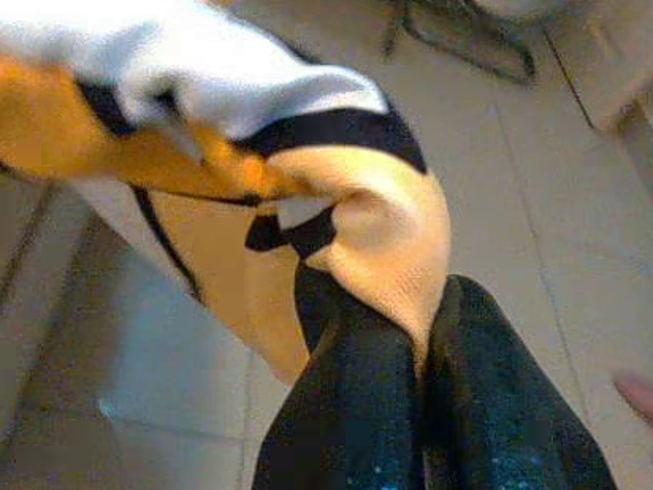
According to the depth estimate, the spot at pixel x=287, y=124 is 86 mm from the camera.
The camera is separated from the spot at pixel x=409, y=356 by 74 mm.
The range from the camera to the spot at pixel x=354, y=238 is 80 mm.
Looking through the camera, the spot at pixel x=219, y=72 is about 87 mm away.
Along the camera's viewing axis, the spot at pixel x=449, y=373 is 70 mm out.
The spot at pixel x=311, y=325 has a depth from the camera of 84 mm.
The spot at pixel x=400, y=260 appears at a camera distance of 79 mm.
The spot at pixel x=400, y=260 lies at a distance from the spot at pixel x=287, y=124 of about 24 mm.
